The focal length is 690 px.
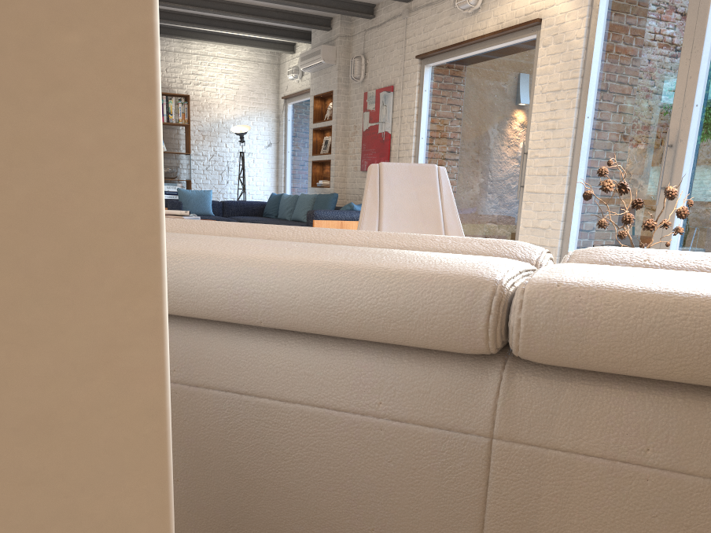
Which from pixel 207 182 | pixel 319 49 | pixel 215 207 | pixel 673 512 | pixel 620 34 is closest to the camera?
pixel 673 512

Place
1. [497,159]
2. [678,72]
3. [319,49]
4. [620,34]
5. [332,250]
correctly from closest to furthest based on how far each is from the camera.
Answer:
[332,250] < [678,72] < [620,34] < [497,159] < [319,49]

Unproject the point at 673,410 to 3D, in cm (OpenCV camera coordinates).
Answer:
(32, 14, 68)

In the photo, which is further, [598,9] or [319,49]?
[319,49]

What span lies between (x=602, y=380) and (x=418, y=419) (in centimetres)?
20

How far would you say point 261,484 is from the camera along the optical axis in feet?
2.87

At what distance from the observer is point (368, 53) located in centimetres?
917

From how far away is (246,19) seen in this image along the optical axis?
10004mm

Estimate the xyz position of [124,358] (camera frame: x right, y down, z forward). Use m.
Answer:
(-0.14, 0.06, 0.43)

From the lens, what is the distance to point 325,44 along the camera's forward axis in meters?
9.94

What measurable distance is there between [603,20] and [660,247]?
1894 millimetres

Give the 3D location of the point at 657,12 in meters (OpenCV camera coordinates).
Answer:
(2.15, -1.78, 5.32)

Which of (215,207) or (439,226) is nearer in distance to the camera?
(439,226)

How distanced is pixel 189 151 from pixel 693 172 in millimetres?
8009

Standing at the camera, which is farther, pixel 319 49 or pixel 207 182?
pixel 207 182

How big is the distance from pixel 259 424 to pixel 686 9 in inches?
206

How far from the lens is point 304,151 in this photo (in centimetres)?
1139

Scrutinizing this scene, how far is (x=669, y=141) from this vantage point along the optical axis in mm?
5071

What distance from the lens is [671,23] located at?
5202 millimetres

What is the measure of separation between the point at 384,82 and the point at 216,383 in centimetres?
825

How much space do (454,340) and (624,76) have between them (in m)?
5.39

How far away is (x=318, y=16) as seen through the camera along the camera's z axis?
963cm

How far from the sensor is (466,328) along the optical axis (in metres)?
0.74
